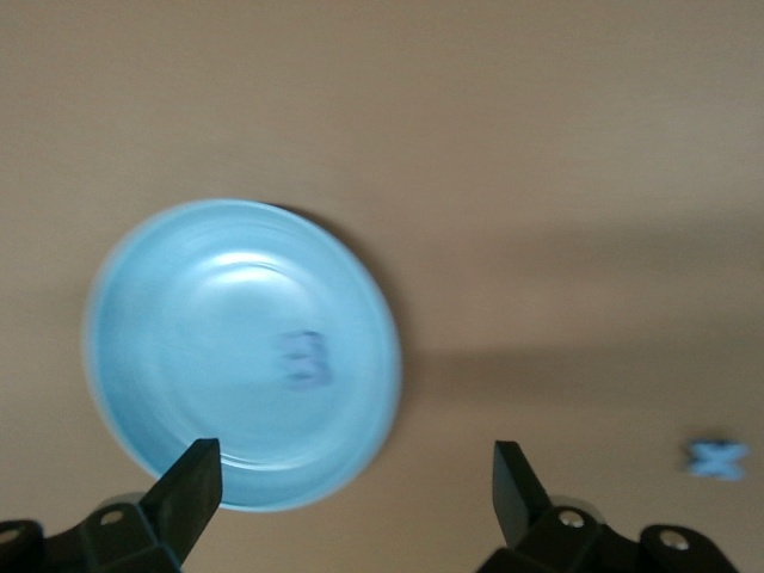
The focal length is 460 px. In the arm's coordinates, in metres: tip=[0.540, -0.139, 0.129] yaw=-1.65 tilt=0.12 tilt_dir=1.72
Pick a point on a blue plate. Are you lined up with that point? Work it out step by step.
Blue plate: at (240, 328)
Spot straight below the gripper: (389, 376)
Gap right in the picture ~ -0.099 m
Gap up in the picture ~ 0.023 m
Picture right, in the arm's axes = (cos(yaw), sin(yaw)) = (cos(-1.65), sin(-1.65)) = (-0.079, -0.997)
Picture up, in the arm's axes = (-sin(yaw), cos(yaw)) = (0.997, -0.079)
Move = gap right * picture right + gap up * picture up = -0.099 * (-0.079, -0.997) + 0.023 * (0.997, -0.079) = (0.031, 0.097) m
Goal = tip + move = (0.540, -0.139) + (0.031, 0.097) = (0.571, -0.042) m
Length of the move = sqrt(0.031**2 + 0.097**2) = 0.102 m
Lined up (within 0.02 m)? 0.102 >= 0.02, so no
